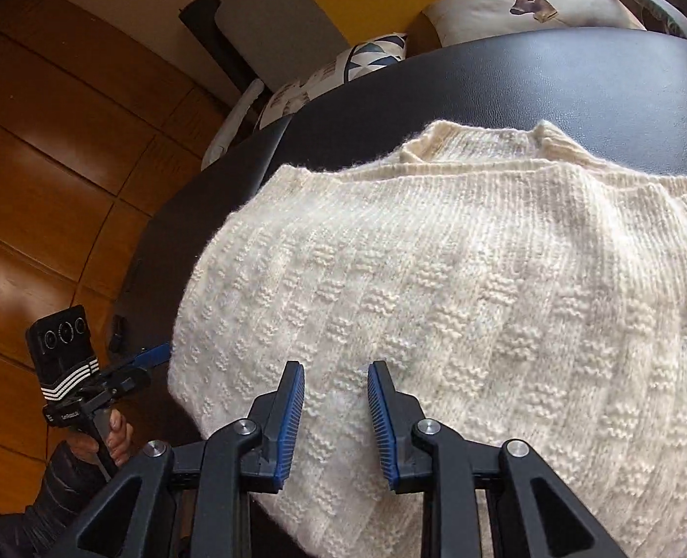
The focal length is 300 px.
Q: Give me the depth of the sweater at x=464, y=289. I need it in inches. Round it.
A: It's roughly 5 inches from the lens.
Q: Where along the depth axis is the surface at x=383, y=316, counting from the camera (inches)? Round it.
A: About 5 inches.
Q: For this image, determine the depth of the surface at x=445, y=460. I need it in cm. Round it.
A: It's roughly 6 centimeters from the lens.
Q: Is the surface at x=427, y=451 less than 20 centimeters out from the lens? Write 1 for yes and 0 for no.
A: 1
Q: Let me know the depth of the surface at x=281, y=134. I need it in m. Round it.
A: Around 0.44 meters.
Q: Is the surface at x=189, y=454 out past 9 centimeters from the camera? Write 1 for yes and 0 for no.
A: 0
